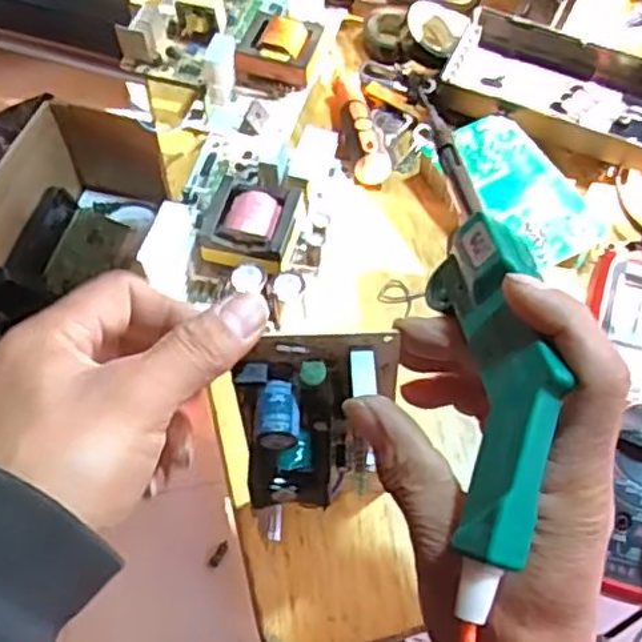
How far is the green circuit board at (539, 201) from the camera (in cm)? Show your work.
Opposite edges: (462, 126), (581, 253)
True size ~ 11.7 cm
Apparent size = sqrt((581 - 462)**2 + (253 - 126)**2) = 174 px
Focal length ~ 760 px
Distance = focal length * true size / apparent size = 760 * 11.7 / 174 = 51.1 cm
